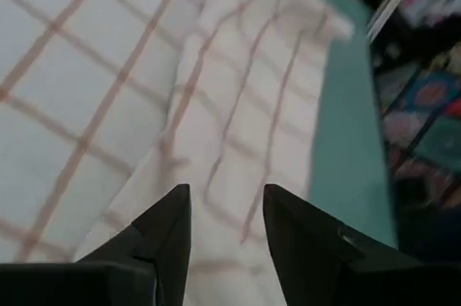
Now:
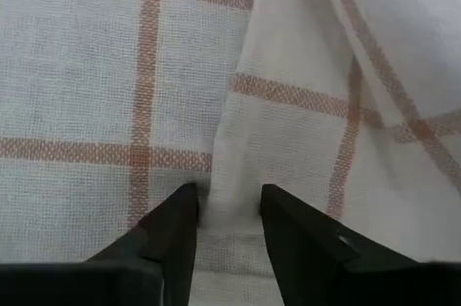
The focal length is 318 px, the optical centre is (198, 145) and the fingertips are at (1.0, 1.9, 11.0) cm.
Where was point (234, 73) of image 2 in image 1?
[107, 209]
